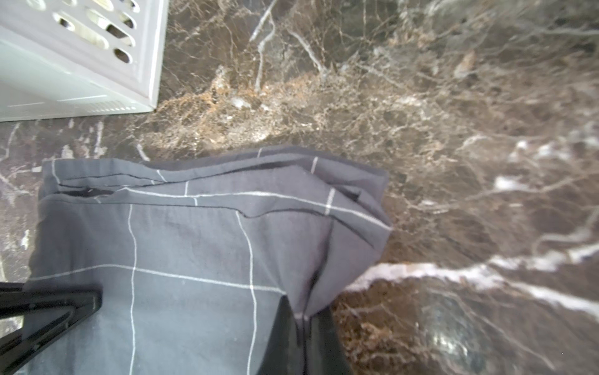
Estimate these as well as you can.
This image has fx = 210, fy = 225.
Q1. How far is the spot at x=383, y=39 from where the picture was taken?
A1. 11.7 cm

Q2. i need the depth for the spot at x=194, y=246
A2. 13.3 cm

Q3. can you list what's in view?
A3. a folded grey cloth with white lines, part of a white plastic basket with holes, and black gripper parts, all over a brown marbled surface.

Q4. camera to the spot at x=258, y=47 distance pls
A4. 14.3 cm

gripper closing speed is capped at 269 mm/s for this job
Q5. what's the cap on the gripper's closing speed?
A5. 269 mm/s

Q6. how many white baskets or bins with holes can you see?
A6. just one

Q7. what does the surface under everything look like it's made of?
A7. brown marble or similar stone

